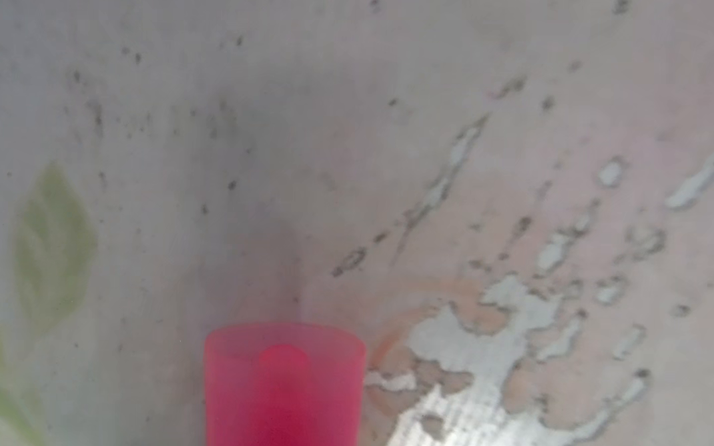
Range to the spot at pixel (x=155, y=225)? 8.1 cm or so.
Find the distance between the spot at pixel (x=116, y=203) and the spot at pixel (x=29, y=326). Estimated: 3.1 cm.
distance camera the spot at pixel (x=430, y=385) 9.5 cm or so.
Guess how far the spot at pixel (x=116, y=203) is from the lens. Maybe 7.9 cm.
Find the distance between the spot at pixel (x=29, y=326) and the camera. I'd estimate 8.0 cm.
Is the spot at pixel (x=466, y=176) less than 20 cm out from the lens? Yes.
